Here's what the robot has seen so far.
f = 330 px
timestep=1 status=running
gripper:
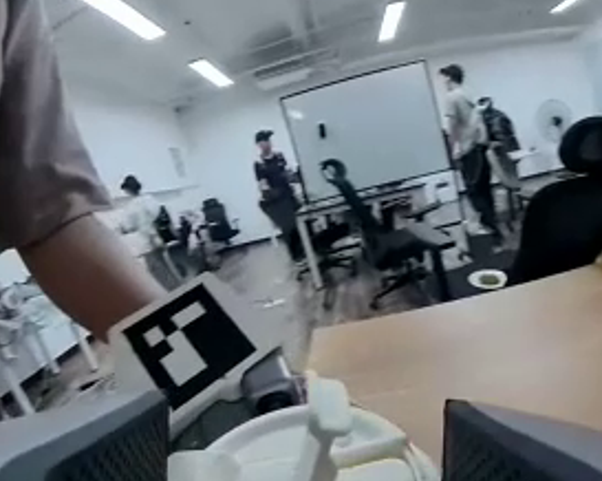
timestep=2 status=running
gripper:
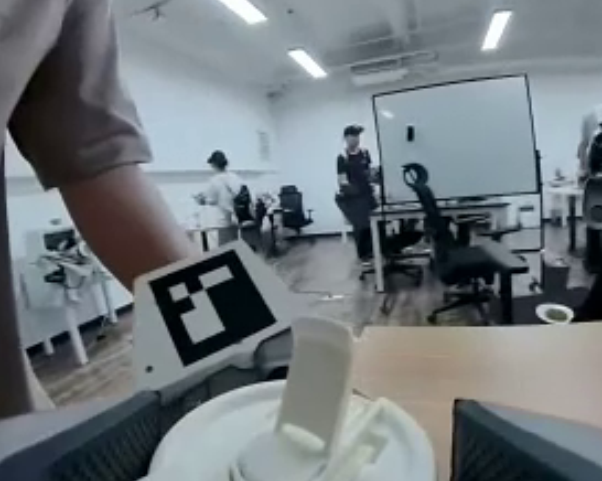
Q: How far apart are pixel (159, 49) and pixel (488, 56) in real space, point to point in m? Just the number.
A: 5.05
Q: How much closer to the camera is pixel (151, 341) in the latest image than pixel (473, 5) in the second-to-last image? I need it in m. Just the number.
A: 4.52
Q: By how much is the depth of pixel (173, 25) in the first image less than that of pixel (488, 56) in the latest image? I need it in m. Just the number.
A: 0.94
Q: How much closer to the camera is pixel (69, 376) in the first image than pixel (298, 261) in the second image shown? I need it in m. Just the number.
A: 2.39
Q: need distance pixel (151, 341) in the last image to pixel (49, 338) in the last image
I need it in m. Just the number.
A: 3.31
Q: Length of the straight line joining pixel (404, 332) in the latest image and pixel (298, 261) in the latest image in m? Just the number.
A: 4.34
